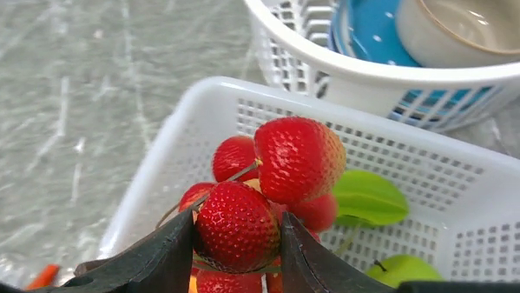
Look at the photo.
Suppose a robot drags the green apple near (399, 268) a little to the left. Relative to the image, is that toward the centre or away from the centre?
Options: toward the centre | away from the centre
toward the centre
If you pull the green apple toward the centre of the photo, on which side of it are you, right or left?
Options: left | right
left
After exchanging the positions of the green apple and the red fruit near (300, 155), would the camera see the red fruit near (300, 155) as the nearer of the two?
Options: no | yes
no
If y coordinates were measured upward from the bottom edge of the photo, which of the red-yellow fruit near (237, 239) or the red fruit near (300, 155) would have the larger y?
Options: the red fruit | the red-yellow fruit
the red fruit
If something moved straight from the lens to each object at the same pace, which trip, to the green apple or the red fruit near (300, 155), would be quicker?
Options: the red fruit | the green apple
the red fruit
